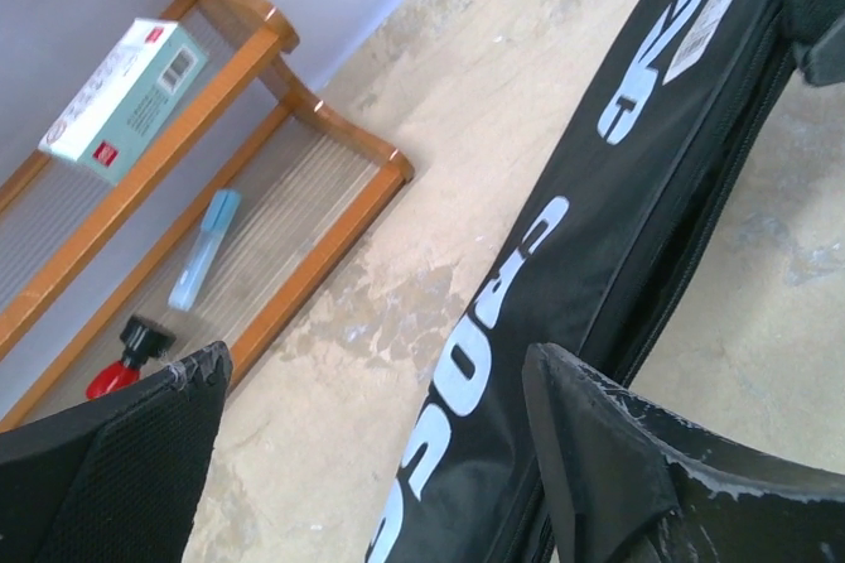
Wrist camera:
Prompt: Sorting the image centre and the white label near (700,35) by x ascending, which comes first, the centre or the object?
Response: The centre.

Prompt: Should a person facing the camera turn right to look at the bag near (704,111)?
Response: No.

